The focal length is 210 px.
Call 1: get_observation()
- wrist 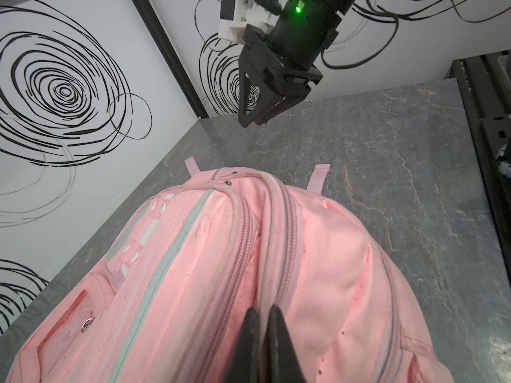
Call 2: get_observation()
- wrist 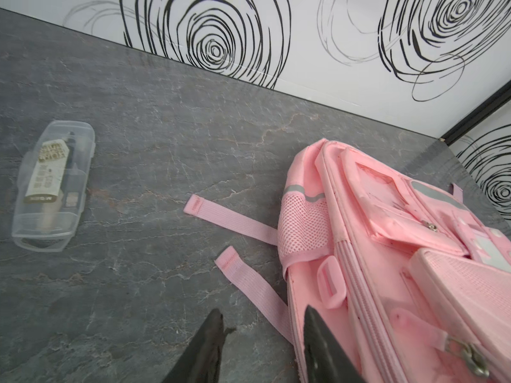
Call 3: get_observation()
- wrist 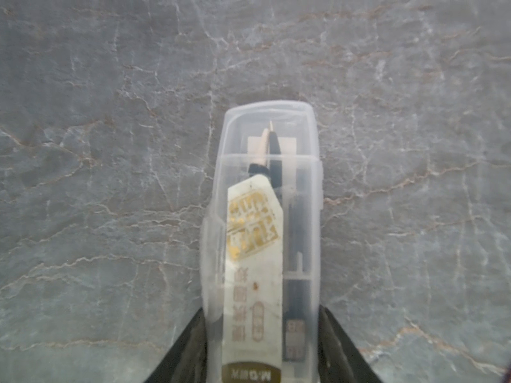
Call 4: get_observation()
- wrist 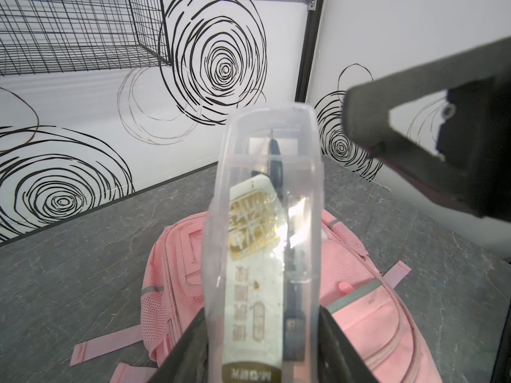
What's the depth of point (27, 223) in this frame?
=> About 496 millimeters.
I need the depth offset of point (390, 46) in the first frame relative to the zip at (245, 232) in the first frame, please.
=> About 341 millimeters.
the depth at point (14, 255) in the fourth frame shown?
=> About 435 millimeters.
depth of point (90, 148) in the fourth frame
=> About 507 millimeters.
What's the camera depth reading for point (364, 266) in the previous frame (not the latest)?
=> About 97 millimeters.
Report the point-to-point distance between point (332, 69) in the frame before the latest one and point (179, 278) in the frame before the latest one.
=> About 123 millimeters.
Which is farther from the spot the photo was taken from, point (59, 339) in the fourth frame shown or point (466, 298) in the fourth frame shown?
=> Point (466, 298) in the fourth frame shown.
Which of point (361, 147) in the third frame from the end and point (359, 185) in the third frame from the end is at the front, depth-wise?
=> Point (359, 185) in the third frame from the end.
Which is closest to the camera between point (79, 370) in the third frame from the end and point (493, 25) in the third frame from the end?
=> Point (79, 370) in the third frame from the end.
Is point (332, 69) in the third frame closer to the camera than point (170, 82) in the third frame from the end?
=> Yes.
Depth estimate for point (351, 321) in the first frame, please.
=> About 110 millimeters.
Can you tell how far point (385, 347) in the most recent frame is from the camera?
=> About 209 millimeters.
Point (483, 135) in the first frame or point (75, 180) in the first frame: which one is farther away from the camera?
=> Point (75, 180) in the first frame.
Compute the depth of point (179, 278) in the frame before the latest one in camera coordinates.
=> About 103 millimeters.
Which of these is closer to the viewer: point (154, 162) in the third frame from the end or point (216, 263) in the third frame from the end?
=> Point (216, 263) in the third frame from the end.
